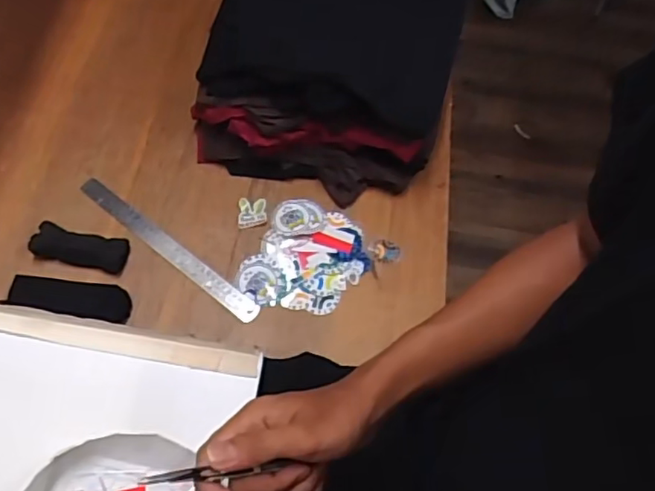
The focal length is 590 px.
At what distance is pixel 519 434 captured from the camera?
625 mm

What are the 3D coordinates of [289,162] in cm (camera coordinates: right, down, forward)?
(-5.7, -12.4, 88.0)

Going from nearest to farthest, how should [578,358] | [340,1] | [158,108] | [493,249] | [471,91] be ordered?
1. [578,358]
2. [158,108]
3. [340,1]
4. [493,249]
5. [471,91]

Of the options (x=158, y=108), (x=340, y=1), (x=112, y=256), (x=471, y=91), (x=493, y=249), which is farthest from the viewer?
(x=471, y=91)

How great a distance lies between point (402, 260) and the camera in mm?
856

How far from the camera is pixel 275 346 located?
2.606 feet

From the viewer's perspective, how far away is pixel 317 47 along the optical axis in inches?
47.27

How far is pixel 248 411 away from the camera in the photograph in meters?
0.423

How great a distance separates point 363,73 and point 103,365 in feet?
2.933

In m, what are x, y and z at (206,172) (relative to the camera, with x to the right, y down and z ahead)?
(-0.184, -0.110, 0.893)

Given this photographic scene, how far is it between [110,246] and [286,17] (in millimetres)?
574

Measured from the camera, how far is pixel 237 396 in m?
0.591

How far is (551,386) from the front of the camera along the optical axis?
0.627m

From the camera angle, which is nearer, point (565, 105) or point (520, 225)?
point (520, 225)

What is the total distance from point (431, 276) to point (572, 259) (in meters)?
0.381

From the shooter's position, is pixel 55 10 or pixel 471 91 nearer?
pixel 55 10

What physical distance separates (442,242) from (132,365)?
477 mm

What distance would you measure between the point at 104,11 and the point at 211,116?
37.8 centimetres

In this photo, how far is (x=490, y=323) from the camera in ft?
1.562

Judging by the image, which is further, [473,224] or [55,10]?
[473,224]

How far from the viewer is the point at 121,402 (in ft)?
1.894

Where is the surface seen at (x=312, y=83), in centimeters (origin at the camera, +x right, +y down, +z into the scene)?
(-1.9, -21.7, 78.7)

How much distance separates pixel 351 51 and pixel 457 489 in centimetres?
89.6
